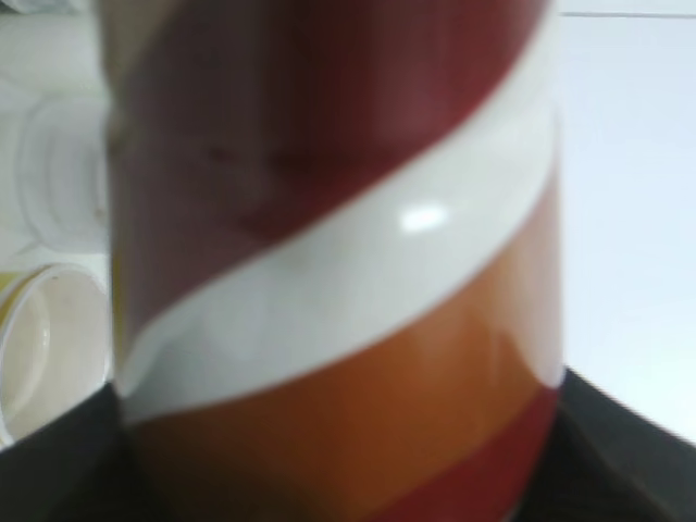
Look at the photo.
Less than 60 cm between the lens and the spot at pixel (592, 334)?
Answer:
Yes
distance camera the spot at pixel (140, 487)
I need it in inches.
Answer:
Approximately 2.7 in
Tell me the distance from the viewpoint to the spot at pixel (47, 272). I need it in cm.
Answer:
Approximately 18.9 cm
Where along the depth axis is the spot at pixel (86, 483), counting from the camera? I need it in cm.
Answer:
Approximately 6.2 cm
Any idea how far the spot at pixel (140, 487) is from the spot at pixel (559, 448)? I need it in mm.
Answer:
Approximately 55 mm
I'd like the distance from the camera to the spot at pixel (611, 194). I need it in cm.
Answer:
Approximately 45.8 cm
